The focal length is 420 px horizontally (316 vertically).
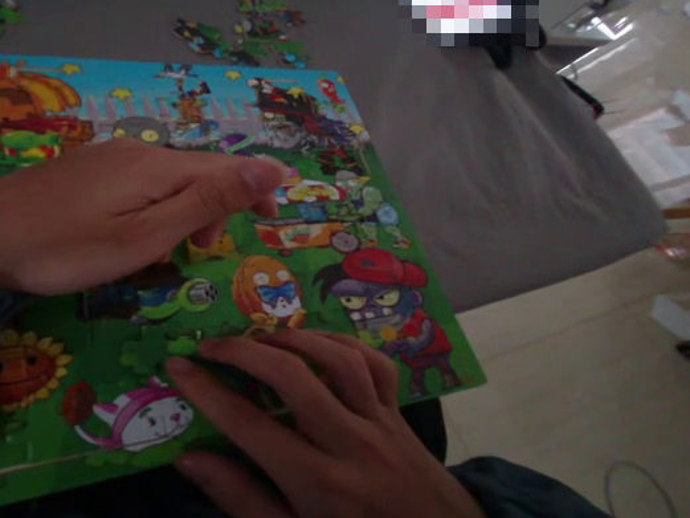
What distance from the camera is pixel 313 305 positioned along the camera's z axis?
0.243 meters

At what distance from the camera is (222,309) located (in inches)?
8.54

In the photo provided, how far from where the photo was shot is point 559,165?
0.407m

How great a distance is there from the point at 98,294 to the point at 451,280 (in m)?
0.221

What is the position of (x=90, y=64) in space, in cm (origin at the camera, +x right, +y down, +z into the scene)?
(-15.9, -16.4, 22.3)

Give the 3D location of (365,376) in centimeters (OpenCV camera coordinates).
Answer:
(0.6, 6.5, 19.8)

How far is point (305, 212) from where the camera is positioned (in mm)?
262

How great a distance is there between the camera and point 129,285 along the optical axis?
20.0 cm

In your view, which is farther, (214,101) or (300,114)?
(300,114)

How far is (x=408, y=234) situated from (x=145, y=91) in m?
0.211

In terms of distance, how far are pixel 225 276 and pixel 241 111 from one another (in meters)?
0.151

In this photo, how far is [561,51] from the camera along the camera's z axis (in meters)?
1.404

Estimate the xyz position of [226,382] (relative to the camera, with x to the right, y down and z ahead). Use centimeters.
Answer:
(-5.4, 7.4, 19.6)

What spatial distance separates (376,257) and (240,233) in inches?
3.42

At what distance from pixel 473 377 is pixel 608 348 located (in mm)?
1408

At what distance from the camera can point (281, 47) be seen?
30.7 cm

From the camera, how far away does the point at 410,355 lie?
0.854 ft

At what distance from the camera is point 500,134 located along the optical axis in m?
0.385

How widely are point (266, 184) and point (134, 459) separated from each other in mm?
162
